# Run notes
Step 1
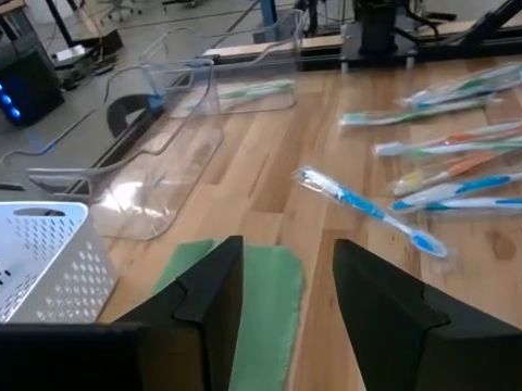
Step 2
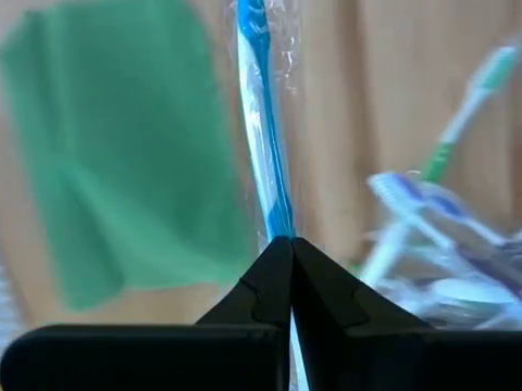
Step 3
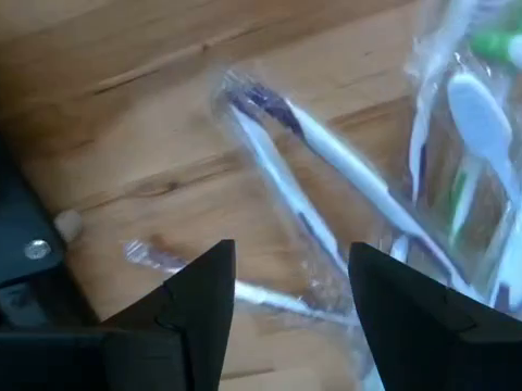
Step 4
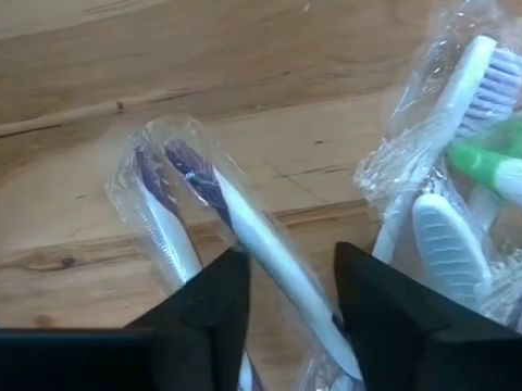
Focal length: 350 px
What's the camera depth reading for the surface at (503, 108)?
9.2 centimetres.
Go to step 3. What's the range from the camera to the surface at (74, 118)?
14.5 centimetres.
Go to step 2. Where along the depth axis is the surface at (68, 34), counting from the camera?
23.0 centimetres.
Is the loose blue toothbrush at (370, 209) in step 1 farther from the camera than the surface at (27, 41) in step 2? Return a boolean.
True
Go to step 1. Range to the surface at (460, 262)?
32.9 centimetres.
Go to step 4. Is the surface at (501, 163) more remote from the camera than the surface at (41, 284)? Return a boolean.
False
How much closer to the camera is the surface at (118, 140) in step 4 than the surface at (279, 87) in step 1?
60.8 centimetres.
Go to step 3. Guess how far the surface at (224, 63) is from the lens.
13.5 centimetres.
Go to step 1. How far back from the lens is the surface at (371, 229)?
38.0 centimetres.
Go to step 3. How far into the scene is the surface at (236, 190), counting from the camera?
15.6 centimetres.
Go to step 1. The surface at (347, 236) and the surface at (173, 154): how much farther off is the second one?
20.5 centimetres.
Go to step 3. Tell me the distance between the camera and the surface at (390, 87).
13.5 centimetres.
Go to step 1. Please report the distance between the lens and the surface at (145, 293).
36.5 centimetres.
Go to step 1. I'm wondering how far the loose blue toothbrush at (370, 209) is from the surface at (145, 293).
26.2 centimetres.
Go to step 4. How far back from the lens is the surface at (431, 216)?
8.4 centimetres.
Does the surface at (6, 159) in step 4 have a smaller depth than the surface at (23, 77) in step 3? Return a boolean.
True
